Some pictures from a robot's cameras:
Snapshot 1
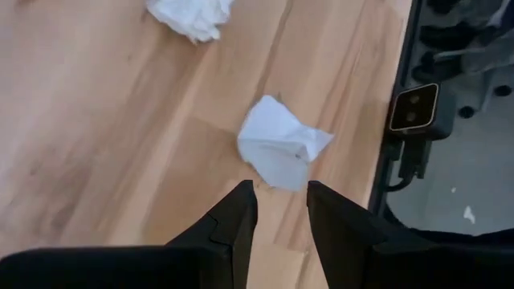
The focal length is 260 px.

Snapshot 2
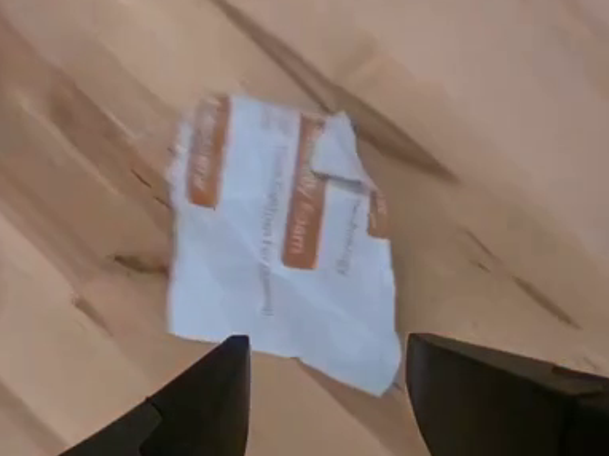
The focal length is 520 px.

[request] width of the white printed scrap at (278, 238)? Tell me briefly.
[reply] Looks like 68 millimetres.
